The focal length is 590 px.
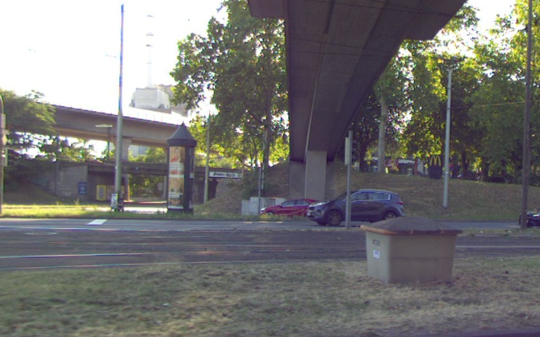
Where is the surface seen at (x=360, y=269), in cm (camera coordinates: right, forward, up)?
(138, 881, -149)

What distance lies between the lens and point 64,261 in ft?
28.5

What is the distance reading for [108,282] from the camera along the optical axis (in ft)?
24.3

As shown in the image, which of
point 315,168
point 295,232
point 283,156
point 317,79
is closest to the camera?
point 295,232

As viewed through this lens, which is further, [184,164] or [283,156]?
[283,156]

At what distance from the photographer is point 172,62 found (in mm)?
51258

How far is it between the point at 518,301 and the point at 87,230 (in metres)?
10.9

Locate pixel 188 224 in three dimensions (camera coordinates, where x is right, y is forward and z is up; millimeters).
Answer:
(-2300, 17303, -1586)

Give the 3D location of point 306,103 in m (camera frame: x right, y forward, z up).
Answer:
(2.16, 33.82, 3.59)

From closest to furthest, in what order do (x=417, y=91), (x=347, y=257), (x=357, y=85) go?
(x=347, y=257)
(x=357, y=85)
(x=417, y=91)

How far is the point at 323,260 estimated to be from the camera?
9560mm

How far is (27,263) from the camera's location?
870 cm

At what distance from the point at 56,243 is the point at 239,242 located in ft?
11.5

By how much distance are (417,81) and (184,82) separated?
809 inches

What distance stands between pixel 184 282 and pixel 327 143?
41045 millimetres

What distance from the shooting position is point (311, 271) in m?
8.62

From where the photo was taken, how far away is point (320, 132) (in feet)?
124

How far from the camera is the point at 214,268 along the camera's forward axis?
334 inches

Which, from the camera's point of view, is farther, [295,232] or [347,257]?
[295,232]

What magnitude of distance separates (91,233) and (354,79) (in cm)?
1677

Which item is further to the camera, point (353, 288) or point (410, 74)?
point (410, 74)

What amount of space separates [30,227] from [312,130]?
24.2 metres

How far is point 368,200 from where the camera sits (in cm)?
2567
